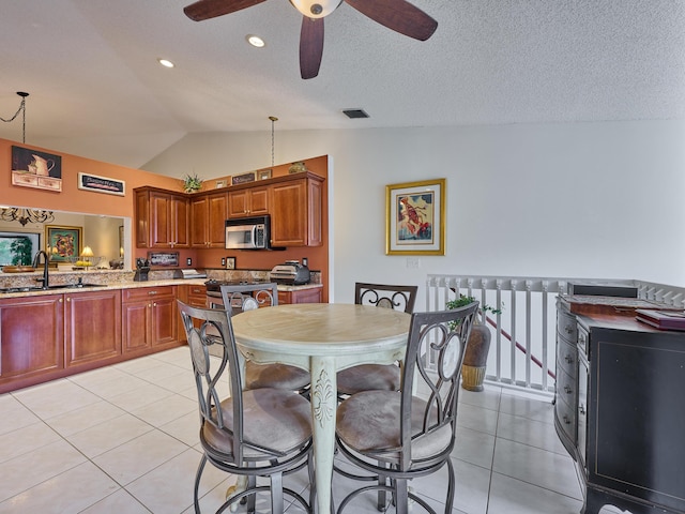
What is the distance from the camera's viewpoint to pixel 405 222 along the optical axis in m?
4.02

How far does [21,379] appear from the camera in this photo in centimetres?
292

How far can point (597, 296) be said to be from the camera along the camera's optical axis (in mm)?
2100

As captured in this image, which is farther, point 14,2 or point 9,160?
point 9,160

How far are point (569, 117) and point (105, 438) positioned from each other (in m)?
4.74

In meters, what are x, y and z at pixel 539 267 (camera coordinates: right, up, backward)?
(2.14, -0.11, -3.40)

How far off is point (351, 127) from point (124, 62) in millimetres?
2592

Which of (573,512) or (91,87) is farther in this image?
(91,87)

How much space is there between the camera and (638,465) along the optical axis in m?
1.33

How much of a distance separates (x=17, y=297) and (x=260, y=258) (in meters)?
2.49

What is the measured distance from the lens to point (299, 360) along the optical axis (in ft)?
4.25

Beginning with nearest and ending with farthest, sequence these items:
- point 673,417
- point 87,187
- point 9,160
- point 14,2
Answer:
point 673,417 → point 14,2 → point 9,160 → point 87,187

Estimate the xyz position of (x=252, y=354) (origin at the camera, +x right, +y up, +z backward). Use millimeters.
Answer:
(-394, -427, -1372)

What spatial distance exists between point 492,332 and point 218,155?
495 centimetres

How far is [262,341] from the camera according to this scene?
4.28 feet

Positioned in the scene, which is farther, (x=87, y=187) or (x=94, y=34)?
(x=87, y=187)

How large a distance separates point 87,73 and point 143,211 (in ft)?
5.87

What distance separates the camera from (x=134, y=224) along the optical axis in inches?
185

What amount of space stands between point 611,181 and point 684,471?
2.83m

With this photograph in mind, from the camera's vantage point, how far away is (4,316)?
281 centimetres

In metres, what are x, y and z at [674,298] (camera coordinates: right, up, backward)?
(2.26, -0.28, -2.14)

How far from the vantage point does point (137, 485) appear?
1676mm

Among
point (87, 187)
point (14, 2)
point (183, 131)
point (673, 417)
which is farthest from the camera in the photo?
point (183, 131)
